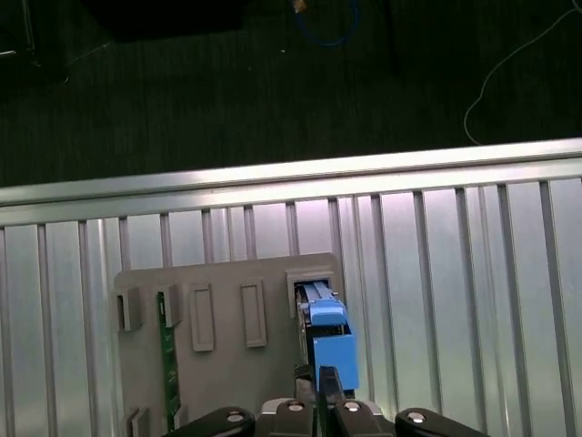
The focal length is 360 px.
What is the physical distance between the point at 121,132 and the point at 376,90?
0.82 meters

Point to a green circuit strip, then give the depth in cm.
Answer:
(165, 360), 30.4 cm

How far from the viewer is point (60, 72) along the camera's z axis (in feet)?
3.75

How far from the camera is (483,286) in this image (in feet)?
1.09

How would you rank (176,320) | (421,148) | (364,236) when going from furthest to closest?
(421,148), (364,236), (176,320)

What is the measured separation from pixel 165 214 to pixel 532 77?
50.07 inches

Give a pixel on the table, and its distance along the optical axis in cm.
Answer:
[473, 301], 33.2 cm

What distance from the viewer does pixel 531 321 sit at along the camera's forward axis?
330mm

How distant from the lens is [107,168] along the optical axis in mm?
1126

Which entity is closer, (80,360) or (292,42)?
(80,360)

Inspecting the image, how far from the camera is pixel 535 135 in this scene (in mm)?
1120

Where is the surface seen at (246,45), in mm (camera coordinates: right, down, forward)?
(-142, -566, 1144)

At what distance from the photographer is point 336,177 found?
1.111 ft

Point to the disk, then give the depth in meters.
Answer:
[327,330], 0.187 meters

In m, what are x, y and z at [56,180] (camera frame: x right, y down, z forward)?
(-0.743, -0.134, 1.130)

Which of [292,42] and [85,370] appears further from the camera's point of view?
[292,42]

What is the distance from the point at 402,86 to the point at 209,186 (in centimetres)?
98.5

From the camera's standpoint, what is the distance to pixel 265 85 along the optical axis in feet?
3.73

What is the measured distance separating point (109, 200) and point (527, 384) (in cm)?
42.5

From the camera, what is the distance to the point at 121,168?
1124mm
